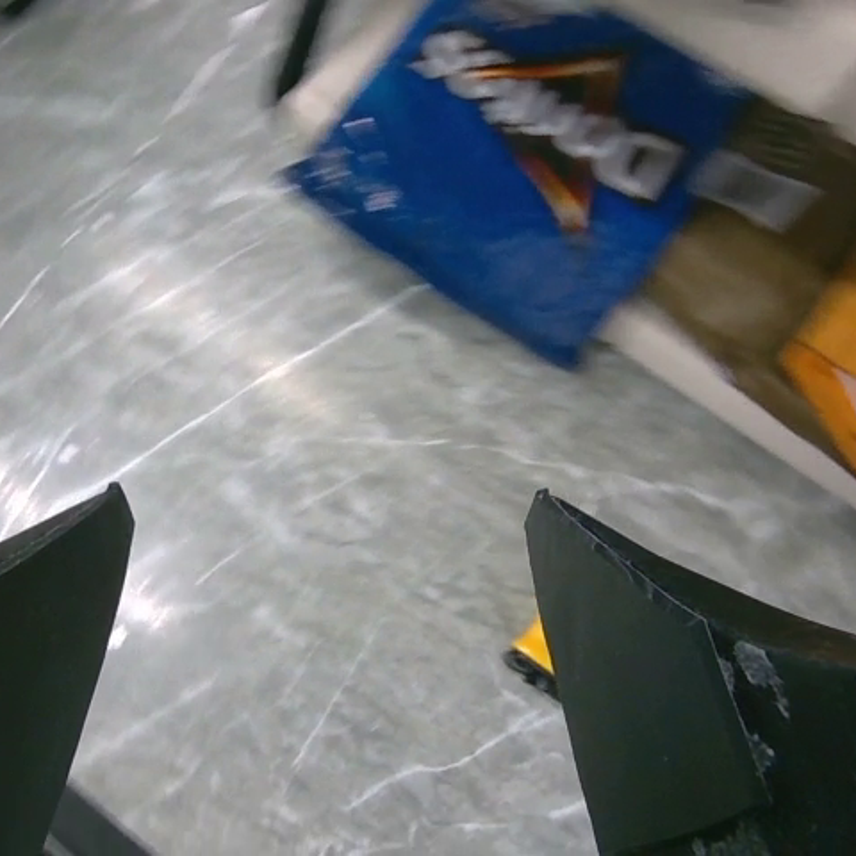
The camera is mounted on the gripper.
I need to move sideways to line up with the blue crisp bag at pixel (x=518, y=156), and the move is 8.6 cm to the right.
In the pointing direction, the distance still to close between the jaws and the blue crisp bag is 24.2 cm.
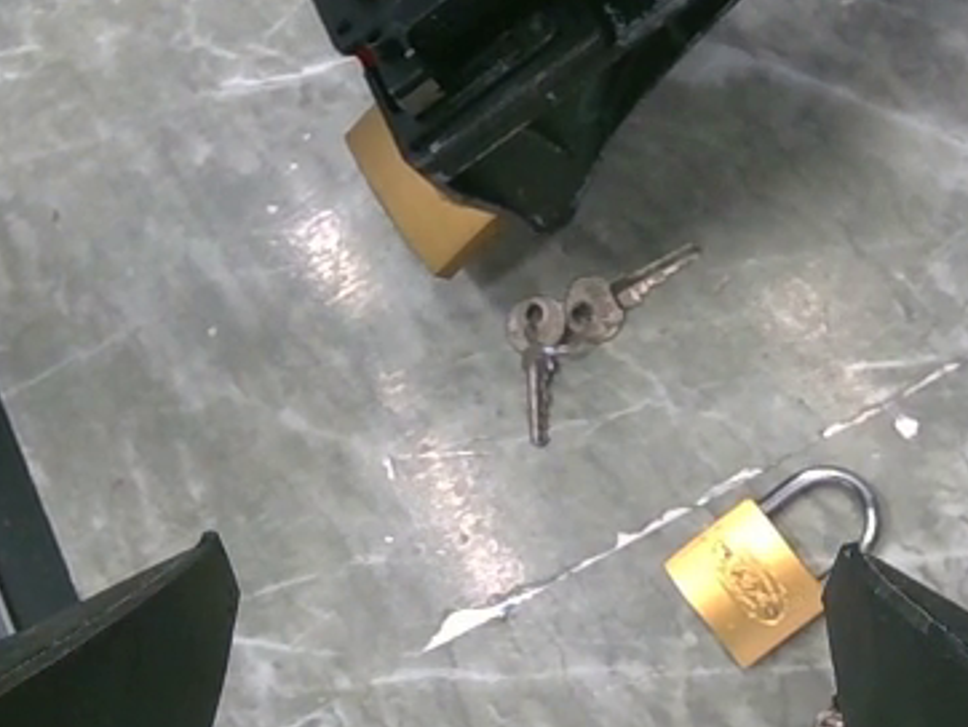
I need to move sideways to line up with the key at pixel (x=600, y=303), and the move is 1.5 cm to the right.
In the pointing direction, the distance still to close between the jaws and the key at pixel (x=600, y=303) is 15.0 cm.
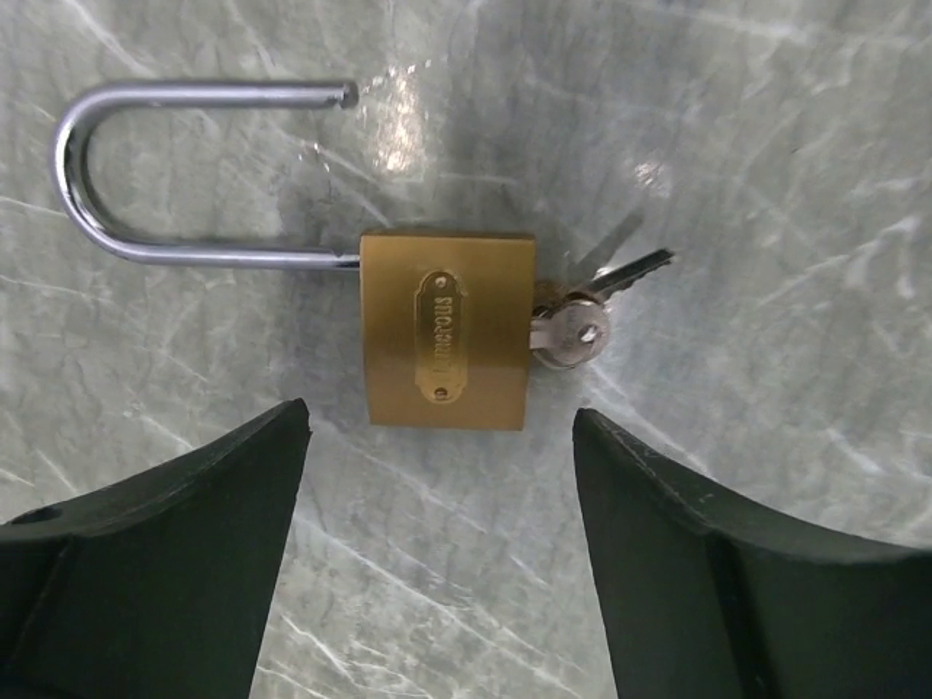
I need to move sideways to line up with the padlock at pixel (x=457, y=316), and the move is 0.4 cm to the right.
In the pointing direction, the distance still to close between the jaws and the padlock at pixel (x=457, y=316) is 2.0 cm.
